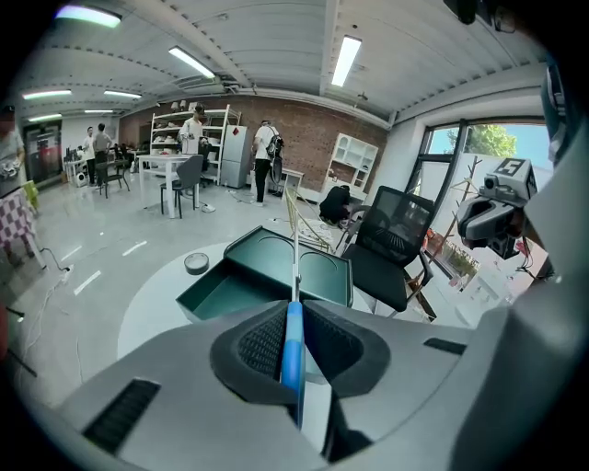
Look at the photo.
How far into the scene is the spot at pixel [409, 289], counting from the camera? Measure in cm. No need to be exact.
217 centimeters
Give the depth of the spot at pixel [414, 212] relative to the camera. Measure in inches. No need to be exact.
50 inches
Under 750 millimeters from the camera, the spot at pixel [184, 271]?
Yes
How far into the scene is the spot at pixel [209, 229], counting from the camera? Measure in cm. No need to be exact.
230 centimeters
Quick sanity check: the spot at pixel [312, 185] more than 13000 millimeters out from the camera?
No
